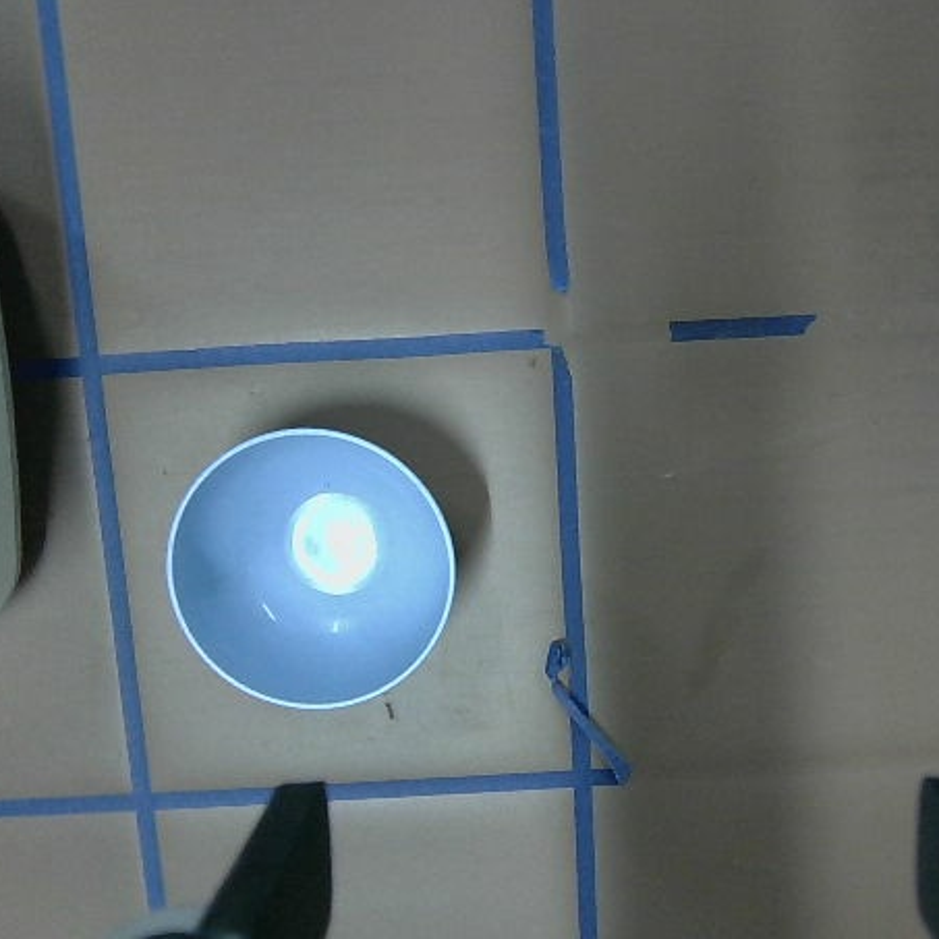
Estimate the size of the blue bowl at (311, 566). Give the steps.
Real size ≈ 13.6 cm
Edges: (168, 568), (454, 568)
Size in pixels = 454 - 168 = 286 px
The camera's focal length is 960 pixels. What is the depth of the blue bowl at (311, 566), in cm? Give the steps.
Depth = focal length · real size / size in pixels = 960 · 13.6 / 286 = 45.7 cm
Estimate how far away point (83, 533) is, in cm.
50.4
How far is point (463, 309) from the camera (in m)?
0.487
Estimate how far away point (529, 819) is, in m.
0.528
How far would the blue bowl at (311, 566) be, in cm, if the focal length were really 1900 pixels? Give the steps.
Depth = focal length · real size / size in pixels = 1900 · 13.6 / 286 = 90.3 cm
